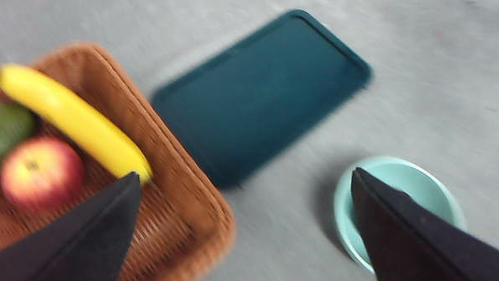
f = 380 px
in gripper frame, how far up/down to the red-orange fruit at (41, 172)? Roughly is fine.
Down: 12 cm.
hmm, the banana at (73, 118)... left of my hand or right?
Left.
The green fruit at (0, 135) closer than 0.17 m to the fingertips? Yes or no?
No.
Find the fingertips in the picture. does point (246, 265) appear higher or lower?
Lower.
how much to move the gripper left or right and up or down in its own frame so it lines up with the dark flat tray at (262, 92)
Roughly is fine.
Right: 2 cm, down: 11 cm.
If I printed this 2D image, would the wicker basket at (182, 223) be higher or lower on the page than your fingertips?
Lower.
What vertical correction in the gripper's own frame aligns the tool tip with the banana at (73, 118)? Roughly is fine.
Down: 10 cm.
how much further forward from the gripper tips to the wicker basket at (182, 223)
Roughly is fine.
Around 22 cm.
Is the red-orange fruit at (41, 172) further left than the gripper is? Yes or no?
Yes.
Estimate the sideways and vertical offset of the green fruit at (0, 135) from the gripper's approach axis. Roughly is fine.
Left: 24 cm, down: 10 cm.
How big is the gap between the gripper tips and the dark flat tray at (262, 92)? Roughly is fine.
Around 37 cm.
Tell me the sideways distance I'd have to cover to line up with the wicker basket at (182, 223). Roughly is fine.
Left: 7 cm.
